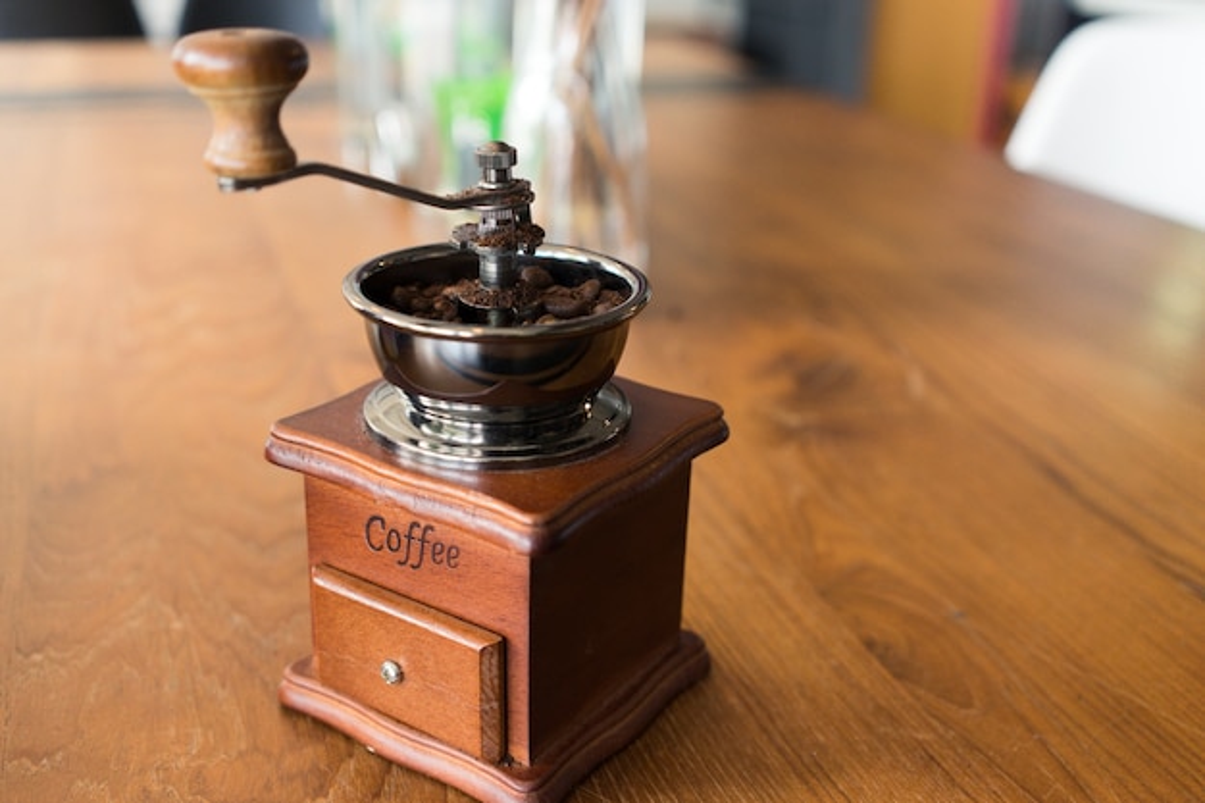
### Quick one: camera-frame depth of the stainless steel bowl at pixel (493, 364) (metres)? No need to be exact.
~0.59 m

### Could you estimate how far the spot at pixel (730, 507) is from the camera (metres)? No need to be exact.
~0.81 m

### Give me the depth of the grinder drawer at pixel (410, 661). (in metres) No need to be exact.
~0.62 m

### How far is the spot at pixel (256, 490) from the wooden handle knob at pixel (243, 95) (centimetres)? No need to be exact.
~29 cm

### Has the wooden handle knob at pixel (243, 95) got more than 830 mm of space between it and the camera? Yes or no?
no

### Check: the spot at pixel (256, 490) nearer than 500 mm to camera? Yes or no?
no

